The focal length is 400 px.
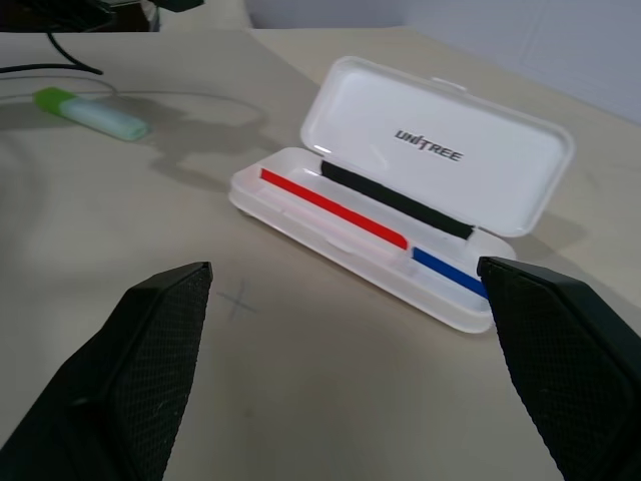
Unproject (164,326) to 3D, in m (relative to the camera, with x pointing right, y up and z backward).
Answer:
(-0.027, -0.016, -0.072)

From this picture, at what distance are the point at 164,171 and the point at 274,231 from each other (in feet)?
0.367

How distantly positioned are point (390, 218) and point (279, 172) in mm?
94

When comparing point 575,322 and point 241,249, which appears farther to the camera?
point 241,249

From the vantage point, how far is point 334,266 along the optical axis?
25.4 cm

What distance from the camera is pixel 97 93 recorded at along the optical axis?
0.402 meters

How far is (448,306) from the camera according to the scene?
22.5cm

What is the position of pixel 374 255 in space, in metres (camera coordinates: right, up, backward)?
(0.039, -0.010, -0.262)

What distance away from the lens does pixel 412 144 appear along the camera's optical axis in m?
0.306

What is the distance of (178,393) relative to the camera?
0.077 metres

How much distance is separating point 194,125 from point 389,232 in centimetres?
22.1

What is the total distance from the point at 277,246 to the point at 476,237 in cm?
14.0

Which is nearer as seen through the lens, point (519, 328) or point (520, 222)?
point (519, 328)

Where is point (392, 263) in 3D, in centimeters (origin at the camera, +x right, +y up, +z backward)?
(5.0, -1.5, -25.9)

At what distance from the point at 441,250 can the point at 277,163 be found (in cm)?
14.2

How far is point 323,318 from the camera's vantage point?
220 mm

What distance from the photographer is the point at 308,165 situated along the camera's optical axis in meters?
0.332

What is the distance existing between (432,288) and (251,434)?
13.7cm

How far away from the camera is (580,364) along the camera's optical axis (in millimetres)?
64

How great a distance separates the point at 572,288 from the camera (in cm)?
7.1

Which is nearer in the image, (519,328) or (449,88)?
(519,328)
